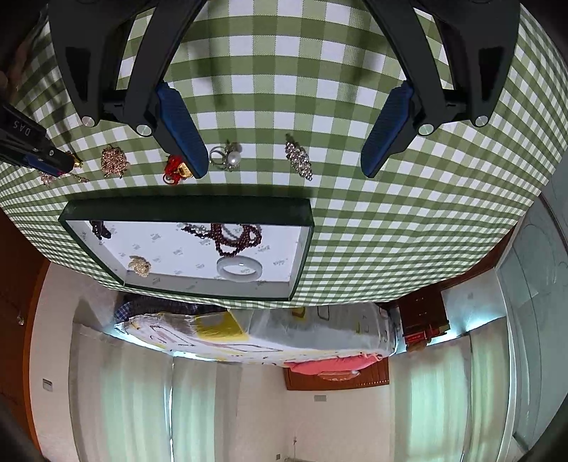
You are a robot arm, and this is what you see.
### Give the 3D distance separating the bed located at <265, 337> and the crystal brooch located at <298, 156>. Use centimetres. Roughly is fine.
54 centimetres

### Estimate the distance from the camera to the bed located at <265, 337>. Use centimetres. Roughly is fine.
57 centimetres

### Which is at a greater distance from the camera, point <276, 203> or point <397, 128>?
point <276, 203>

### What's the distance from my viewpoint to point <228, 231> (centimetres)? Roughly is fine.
25 centimetres

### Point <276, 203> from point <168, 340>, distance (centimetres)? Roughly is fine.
124 centimetres

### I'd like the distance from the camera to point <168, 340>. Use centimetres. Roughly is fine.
103 centimetres

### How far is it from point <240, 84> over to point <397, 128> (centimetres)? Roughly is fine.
11 centimetres

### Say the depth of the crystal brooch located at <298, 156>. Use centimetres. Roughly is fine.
17 centimetres

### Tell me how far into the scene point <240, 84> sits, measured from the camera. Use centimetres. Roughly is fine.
12 centimetres

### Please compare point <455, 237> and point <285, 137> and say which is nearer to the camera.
point <285, 137>

